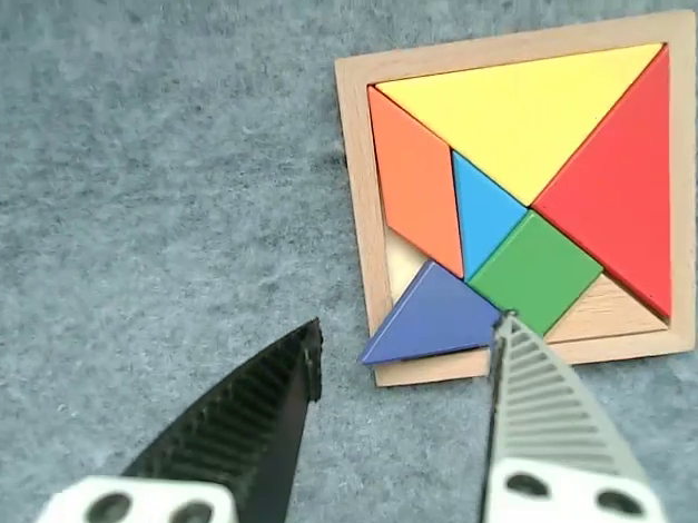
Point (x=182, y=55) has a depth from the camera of 17.8cm.
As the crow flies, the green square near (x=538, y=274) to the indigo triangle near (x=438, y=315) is 3.9cm.
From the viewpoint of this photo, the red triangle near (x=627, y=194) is 17.6cm away.
